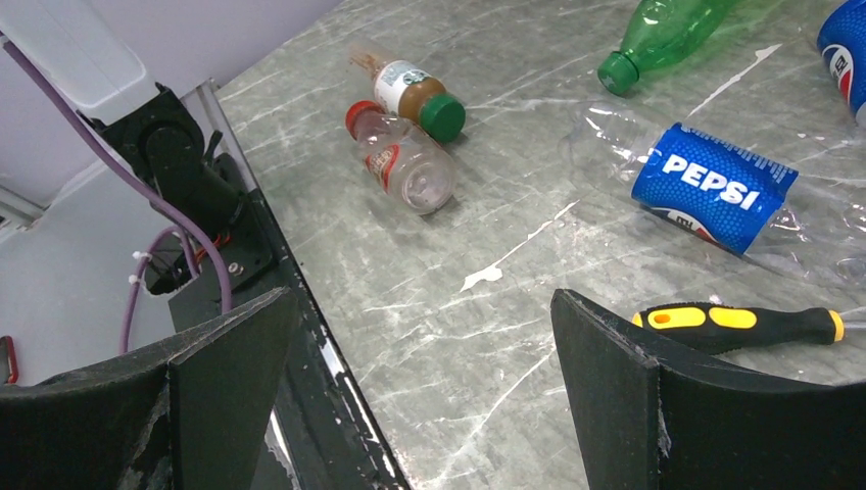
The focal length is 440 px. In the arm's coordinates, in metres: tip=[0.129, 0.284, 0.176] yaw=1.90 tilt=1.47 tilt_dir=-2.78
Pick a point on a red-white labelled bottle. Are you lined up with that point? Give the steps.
Red-white labelled bottle: at (410, 165)
Where the gripper would land if lowered vertically: (520, 411)
Gap right in the picture ≈ -0.056 m
Gap up in the picture ≈ 0.170 m
Picture right, in the arm's axes = (cos(yaw), sin(yaw)) = (cos(1.90), sin(1.90)) = (-0.323, 0.946)
Picture up, in the arm's axes = (-sin(yaw), cos(yaw)) = (-0.946, -0.323)
Move = gap right · picture right + gap up · picture up = -0.056 · (-0.323, 0.946) + 0.170 · (-0.946, -0.323) = (-0.143, -0.108) m
Target = tip + move = (0.129, 0.284) + (-0.143, -0.108) = (-0.014, 0.176) m
Length of the move = √((-0.143)² + (-0.108)²) = 0.179 m
Lined up (within 0.02 m)? 0.179 ≥ 0.02, so no
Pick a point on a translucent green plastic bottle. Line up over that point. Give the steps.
Translucent green plastic bottle: at (672, 26)
Where the gripper would land if lowered vertically: (520, 411)
Gap right in the picture ≈ 0.158 m
Gap up in the picture ≈ 0.268 m
Picture right, in the arm's axes = (cos(yaw), sin(yaw)) = (cos(1.90), sin(1.90)) = (-0.323, 0.946)
Picture up, in the arm's axes = (-sin(yaw), cos(yaw)) = (-0.946, -0.323)
Move = gap right · picture right + gap up · picture up = 0.158 · (-0.323, 0.946) + 0.268 · (-0.946, -0.323) = (-0.305, 0.063) m
Target = tip + move = (0.129, 0.284) + (-0.305, 0.063) = (-0.176, 0.347) m
Length of the move = √((-0.305)² + 0.063²) = 0.311 m
Lined up already (within 0.02 m)? 0.311 ≥ 0.02, so no
